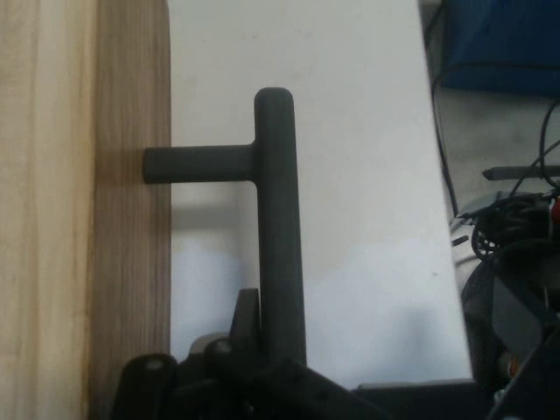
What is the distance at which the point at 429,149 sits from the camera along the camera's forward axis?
0.263 metres

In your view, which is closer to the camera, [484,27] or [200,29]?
[200,29]

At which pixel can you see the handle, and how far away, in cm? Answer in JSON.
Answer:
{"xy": [277, 211], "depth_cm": 17.0}

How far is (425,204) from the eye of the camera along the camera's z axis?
0.841 feet

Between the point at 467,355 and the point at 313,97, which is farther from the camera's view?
the point at 313,97

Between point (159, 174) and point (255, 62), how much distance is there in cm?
11.7

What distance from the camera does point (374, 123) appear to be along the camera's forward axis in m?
0.266

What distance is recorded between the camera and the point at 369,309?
0.806 ft

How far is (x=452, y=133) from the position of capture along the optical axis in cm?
92.7

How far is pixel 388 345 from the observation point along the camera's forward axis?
24.2cm

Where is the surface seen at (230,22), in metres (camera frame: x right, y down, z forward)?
(-0.026, -0.098, 0.279)

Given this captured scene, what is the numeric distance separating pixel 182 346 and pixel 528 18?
2.462 ft

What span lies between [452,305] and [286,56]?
14.8 centimetres

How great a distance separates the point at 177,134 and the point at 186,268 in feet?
0.222

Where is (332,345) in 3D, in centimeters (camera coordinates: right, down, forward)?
(2.3, 6.2, 24.2)

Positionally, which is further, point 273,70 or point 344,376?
point 273,70

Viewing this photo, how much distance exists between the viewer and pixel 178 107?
0.269 meters

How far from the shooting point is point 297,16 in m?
0.279
